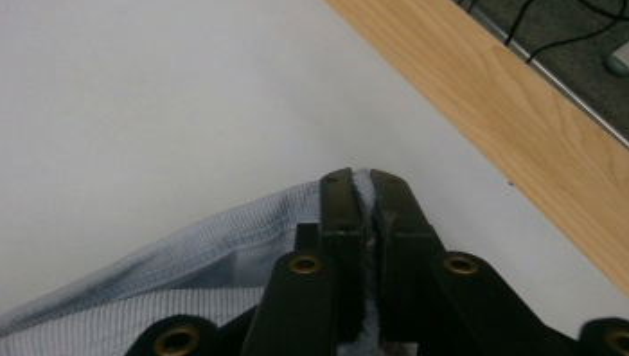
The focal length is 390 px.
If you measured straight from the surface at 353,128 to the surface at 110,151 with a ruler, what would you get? approx 14.1 centimeters
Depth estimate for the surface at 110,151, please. Its depth is about 22.4 centimeters.
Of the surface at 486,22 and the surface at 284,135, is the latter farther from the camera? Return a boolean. False
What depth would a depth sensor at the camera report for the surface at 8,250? About 20.0 centimeters from the camera.
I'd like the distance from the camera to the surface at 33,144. It's roughly 22.4 centimeters from the lens.
